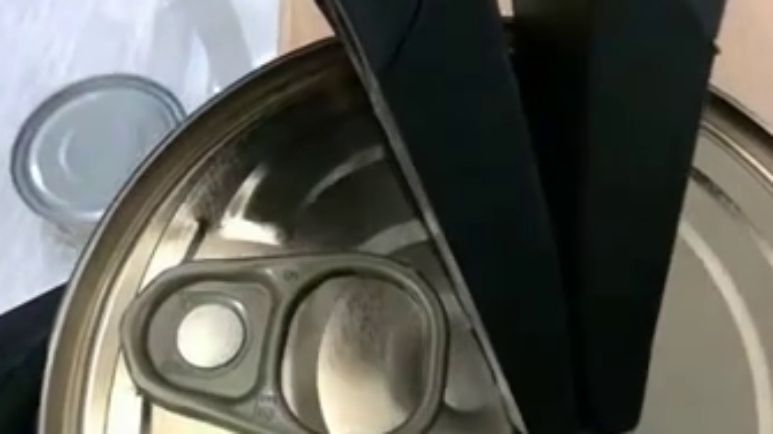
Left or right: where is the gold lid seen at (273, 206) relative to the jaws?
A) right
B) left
B)

